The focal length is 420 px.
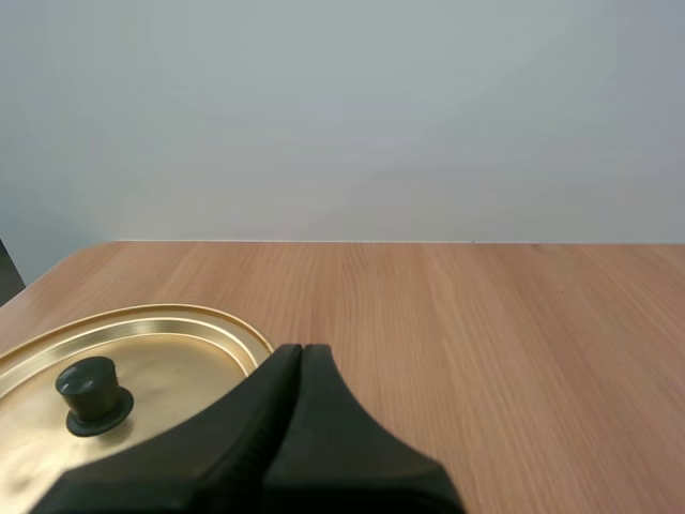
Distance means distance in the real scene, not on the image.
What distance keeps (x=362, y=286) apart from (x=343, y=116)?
6.98 inches

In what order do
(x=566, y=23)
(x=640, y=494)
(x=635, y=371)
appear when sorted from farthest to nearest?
(x=566, y=23), (x=635, y=371), (x=640, y=494)

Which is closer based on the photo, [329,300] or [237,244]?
[329,300]

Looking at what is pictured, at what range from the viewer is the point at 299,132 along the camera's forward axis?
1.446 ft

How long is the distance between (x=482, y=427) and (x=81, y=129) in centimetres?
48.2

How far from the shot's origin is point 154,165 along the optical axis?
1.518 ft

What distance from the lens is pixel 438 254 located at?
479 mm

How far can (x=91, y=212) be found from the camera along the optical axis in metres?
0.493

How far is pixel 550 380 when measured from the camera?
30.4 centimetres

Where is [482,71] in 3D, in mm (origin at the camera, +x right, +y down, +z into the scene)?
(130, -182, 407)

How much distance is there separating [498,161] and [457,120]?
0.212ft

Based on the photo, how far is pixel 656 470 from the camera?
24.1 cm

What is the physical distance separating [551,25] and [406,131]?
164mm

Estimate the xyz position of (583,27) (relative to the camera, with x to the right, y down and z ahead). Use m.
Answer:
(0.220, -0.215, 0.387)

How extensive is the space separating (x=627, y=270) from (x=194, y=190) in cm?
48.6

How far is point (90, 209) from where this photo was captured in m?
0.491

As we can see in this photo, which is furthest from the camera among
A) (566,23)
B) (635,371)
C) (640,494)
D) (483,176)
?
(483,176)

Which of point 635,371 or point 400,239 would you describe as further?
point 400,239

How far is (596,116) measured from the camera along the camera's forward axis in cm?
42.4

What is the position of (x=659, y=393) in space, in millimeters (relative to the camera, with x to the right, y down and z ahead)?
(220, 98, 292)

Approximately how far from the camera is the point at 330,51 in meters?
0.401

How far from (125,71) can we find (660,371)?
54.5cm

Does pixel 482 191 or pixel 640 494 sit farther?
pixel 482 191
